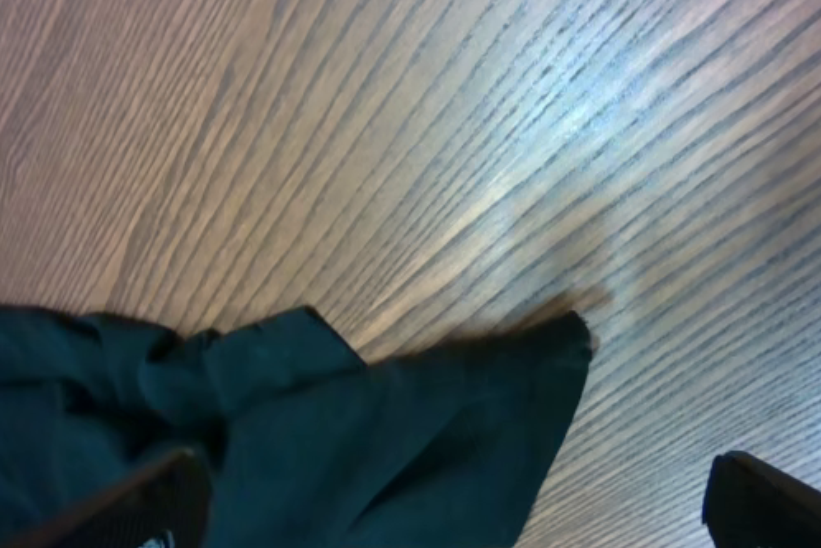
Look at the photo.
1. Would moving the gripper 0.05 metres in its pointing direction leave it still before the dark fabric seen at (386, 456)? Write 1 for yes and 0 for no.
1
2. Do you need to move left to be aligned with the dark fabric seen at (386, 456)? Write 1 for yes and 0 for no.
1
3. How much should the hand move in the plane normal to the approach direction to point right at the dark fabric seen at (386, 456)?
0.031 metres left, then 0.092 metres down
